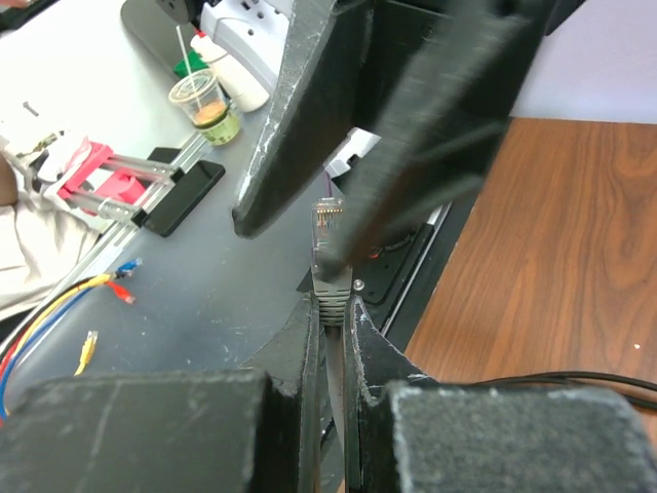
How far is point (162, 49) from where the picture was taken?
2120mm

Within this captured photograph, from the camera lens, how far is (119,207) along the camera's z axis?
762mm

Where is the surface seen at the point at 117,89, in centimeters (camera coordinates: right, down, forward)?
(-115.8, -86.1, 211.1)

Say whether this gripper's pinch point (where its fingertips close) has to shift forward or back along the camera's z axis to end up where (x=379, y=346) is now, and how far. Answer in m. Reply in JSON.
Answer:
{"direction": "back", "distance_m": 0.053}

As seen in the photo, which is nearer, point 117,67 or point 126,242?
point 126,242

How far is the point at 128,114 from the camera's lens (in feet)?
7.21

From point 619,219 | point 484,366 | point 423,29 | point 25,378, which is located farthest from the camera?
point 25,378

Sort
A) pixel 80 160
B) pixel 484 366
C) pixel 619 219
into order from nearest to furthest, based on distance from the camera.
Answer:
pixel 484 366 → pixel 619 219 → pixel 80 160

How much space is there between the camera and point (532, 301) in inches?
16.41

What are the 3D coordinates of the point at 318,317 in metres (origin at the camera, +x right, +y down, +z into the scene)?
(-0.005, 0.020, 0.122)

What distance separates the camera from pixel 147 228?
0.73 m

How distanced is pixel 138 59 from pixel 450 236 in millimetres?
2262

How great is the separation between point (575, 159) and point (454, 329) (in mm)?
278

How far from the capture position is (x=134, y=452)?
1.20 inches

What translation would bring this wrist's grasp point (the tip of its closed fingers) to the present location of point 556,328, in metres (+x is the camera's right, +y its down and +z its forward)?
(0.217, 0.056, 0.243)

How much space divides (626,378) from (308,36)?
15.02 inches

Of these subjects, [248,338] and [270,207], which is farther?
[248,338]

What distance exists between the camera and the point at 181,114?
241.7 cm

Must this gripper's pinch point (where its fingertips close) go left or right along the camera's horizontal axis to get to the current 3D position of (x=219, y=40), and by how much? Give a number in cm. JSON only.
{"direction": "left", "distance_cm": 10.9}

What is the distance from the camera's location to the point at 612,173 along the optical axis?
47.6 centimetres

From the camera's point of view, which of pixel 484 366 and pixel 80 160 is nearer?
pixel 484 366

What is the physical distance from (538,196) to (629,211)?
95 mm

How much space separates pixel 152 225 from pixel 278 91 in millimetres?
673

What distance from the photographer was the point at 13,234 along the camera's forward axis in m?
0.92

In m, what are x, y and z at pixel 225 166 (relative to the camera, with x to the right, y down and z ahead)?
(-0.209, -0.161, 0.759)

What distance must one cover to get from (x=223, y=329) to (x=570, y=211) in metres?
0.45

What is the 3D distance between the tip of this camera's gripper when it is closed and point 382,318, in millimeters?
318
